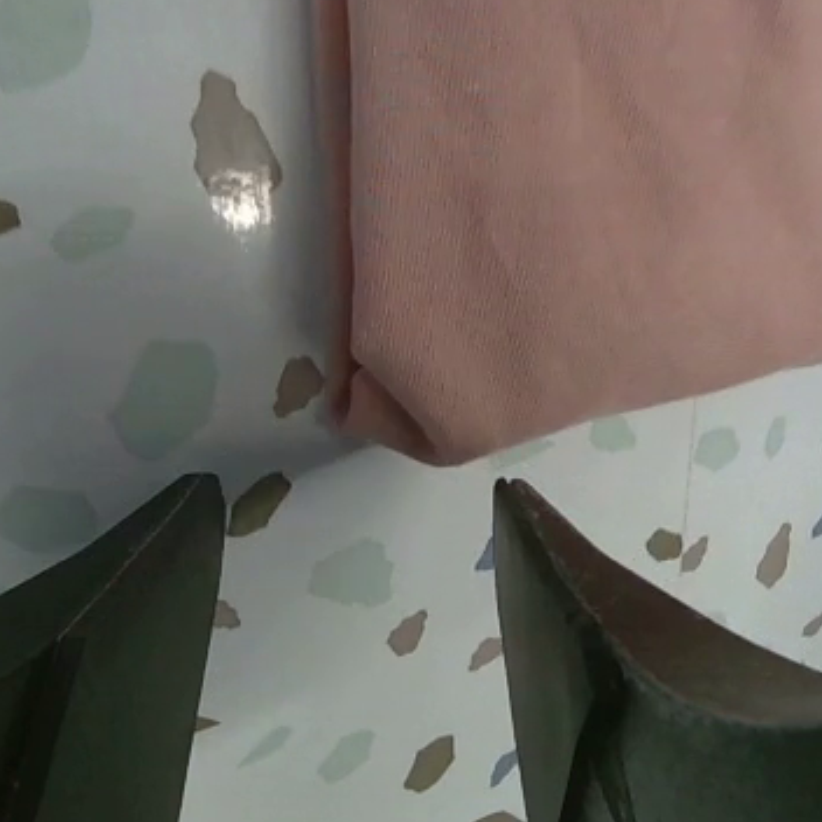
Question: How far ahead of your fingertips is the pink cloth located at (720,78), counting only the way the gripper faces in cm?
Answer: 6.1

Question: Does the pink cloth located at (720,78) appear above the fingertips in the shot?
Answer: yes

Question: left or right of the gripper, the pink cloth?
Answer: right

